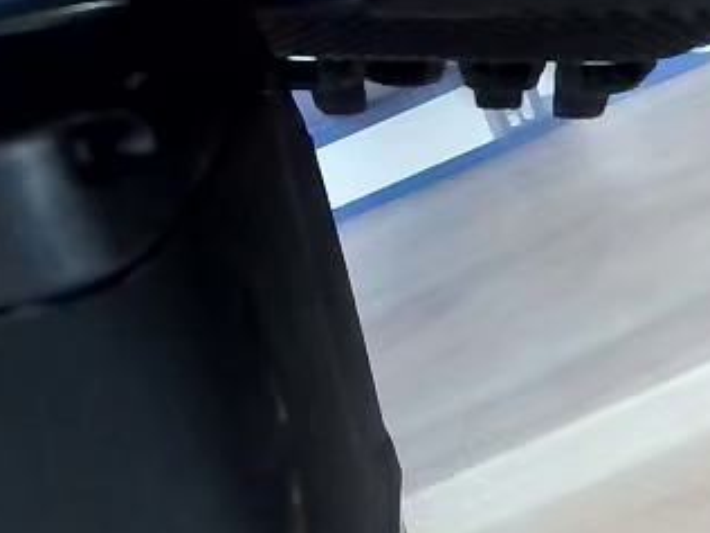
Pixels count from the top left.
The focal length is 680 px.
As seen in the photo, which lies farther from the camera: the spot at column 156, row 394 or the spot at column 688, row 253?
The spot at column 688, row 253
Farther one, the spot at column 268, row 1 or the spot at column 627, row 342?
The spot at column 627, row 342
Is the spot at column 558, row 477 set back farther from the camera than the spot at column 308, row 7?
Yep
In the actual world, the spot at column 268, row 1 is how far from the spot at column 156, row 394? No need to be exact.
0.04 m
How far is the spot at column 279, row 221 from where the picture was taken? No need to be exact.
0.06 m
